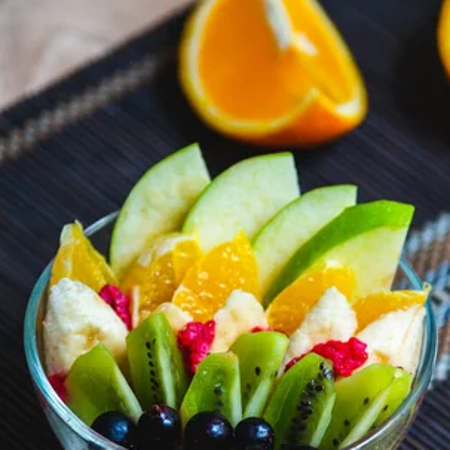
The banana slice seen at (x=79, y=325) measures 2 centimeters across.
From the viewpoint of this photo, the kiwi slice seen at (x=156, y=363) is 45 centimeters away.
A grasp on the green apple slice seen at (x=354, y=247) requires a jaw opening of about 2 centimeters.
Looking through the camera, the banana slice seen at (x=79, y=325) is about 47 centimeters away.
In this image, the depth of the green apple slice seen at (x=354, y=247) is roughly 49 centimeters.
